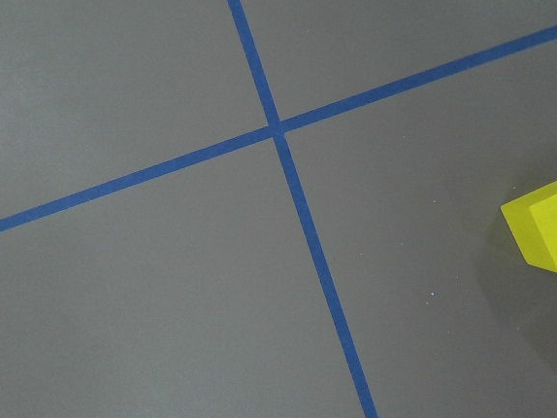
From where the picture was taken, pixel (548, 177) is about 14.0 inches away.
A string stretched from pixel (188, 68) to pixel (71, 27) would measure 4.2 inches.
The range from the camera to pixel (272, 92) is 14.6 inches.
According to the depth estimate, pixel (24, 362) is 15.1 inches from the camera.
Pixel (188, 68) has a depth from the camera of 14.7 inches.
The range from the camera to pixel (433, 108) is 14.2 inches.
